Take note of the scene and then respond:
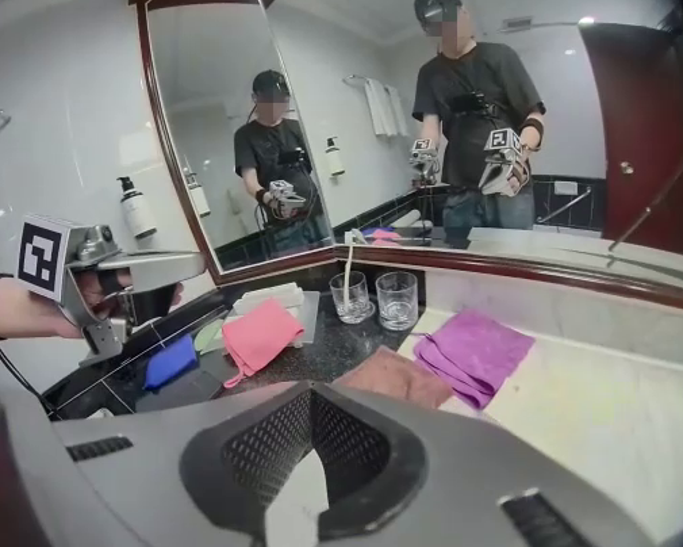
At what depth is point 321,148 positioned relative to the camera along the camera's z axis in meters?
0.817

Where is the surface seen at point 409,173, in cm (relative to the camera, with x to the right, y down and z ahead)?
(53.9, -77.1, 149.5)

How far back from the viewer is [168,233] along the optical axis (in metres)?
0.441

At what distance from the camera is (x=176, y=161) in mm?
415

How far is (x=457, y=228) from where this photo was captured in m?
0.866

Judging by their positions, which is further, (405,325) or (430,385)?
(405,325)

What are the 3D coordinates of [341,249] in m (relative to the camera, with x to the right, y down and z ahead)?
(0.001, -0.060, 0.515)

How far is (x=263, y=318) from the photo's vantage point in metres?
0.408

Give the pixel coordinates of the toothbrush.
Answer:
(348, 263)

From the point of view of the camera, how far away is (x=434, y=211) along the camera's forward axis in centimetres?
162.1

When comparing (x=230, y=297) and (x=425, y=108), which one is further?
(x=425, y=108)

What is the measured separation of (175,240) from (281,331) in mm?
419

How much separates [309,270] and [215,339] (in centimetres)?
29.6

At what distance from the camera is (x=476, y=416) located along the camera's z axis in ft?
0.684

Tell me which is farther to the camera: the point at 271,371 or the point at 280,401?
the point at 271,371

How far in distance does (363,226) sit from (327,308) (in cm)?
71.3

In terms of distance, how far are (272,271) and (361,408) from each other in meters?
0.522

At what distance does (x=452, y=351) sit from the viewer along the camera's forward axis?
30.1cm
